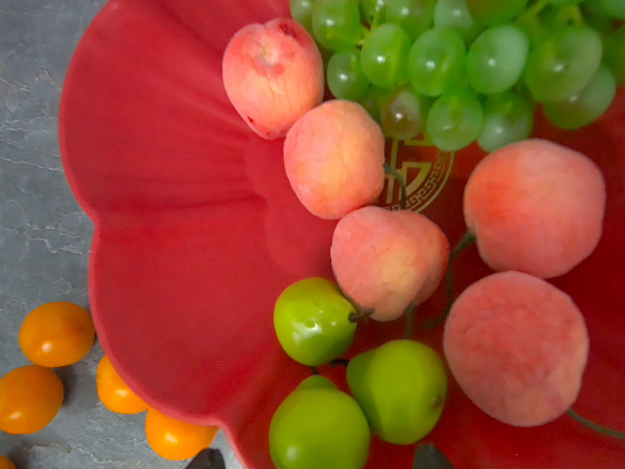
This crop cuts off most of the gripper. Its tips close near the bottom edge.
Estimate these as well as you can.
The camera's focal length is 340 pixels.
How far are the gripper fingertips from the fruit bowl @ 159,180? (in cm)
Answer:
12.4 cm
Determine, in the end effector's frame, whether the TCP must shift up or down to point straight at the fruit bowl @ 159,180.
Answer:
up
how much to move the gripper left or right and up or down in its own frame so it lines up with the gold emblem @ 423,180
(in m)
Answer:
0.044 m to the right, 0.056 m up
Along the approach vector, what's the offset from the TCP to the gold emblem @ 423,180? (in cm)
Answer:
8.4 cm
